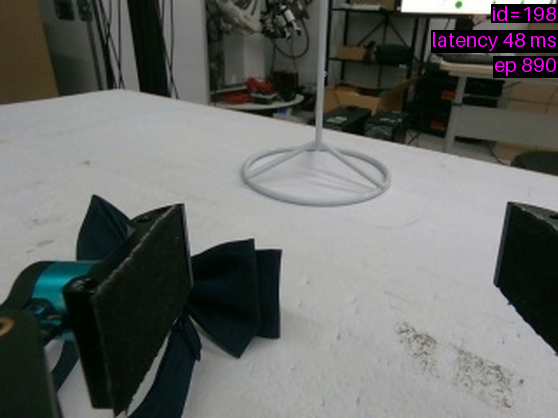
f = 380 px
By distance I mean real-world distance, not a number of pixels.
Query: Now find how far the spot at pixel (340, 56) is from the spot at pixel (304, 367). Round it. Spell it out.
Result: three hundred twenty-eight centimetres
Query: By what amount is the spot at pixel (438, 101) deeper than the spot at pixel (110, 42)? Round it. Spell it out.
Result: ninety-five centimetres
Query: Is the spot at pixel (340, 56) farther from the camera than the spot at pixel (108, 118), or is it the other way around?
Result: the spot at pixel (340, 56)
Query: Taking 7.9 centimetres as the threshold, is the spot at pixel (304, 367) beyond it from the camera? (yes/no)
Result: yes
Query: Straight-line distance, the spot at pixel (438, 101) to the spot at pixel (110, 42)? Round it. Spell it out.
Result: two hundred one centimetres
